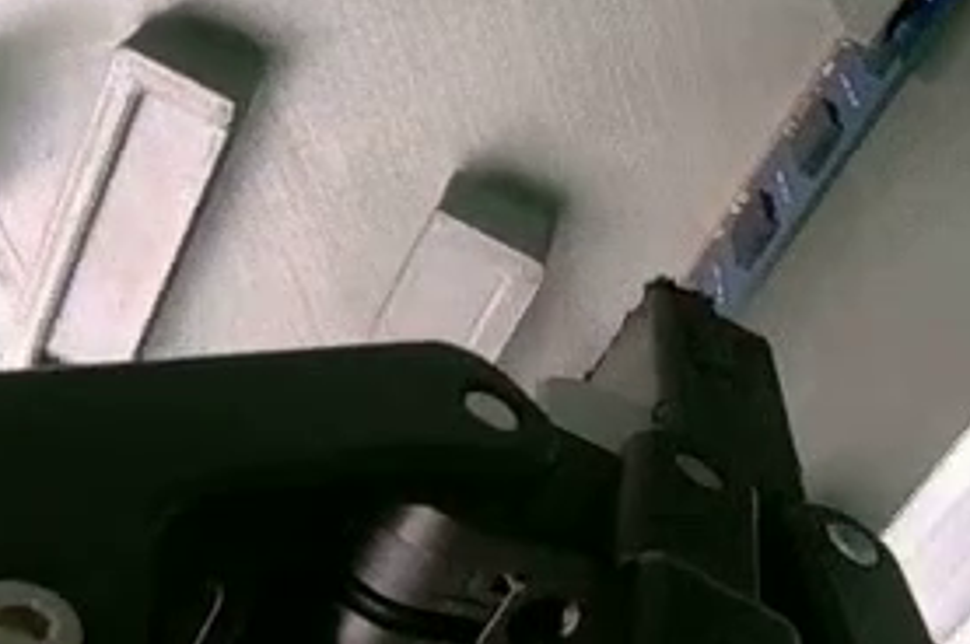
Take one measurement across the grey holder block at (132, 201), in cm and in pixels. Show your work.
True size ≈ 1.7 cm
Endpoints: (70, 174), (189, 226)
Size in the image = √((189 - 70)² + (226 - 174)²) = 130 px
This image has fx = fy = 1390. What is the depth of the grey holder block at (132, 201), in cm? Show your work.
Depth = focal length × true size / size in the image = 1390 × 1.7 / 130 = 18.2 cm
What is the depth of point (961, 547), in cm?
23.8
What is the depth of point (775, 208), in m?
0.18
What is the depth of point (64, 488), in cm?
8.7
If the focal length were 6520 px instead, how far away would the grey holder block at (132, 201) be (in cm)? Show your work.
Depth = focal length × true size / size in the image = 6520 × 1.7 / 130 = 85.3 cm
